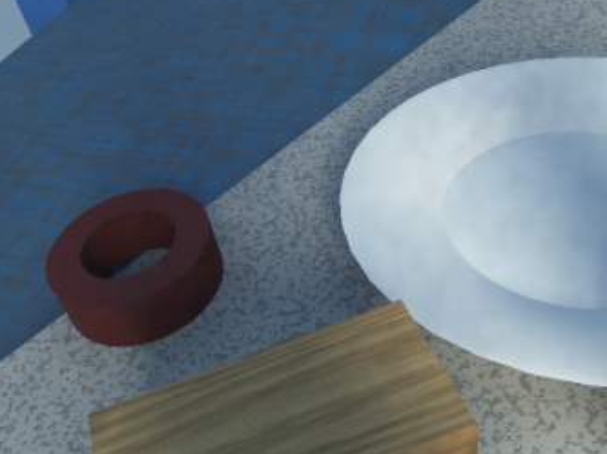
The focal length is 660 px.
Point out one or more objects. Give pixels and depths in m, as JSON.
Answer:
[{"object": "plate", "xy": [567, 219], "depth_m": 0.211}, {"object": "block", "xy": [288, 449], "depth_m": 0.136}]

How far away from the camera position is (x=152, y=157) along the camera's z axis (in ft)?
0.945

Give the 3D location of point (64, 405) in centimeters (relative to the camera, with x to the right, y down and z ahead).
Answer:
(-7.0, 5.2, 19.5)

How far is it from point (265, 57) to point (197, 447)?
0.786ft

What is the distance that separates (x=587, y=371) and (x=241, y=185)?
0.474 feet

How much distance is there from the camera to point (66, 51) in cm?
38.6

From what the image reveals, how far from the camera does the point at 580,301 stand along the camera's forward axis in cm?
18.7

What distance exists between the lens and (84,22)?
16.30 inches

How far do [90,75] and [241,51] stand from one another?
85 millimetres

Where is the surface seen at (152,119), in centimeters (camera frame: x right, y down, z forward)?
(-7.2, -5.1, 31.2)

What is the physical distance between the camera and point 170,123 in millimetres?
307

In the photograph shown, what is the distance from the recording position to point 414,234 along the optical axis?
20.9cm

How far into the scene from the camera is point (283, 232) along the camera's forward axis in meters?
0.234

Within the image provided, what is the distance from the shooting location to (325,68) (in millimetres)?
320
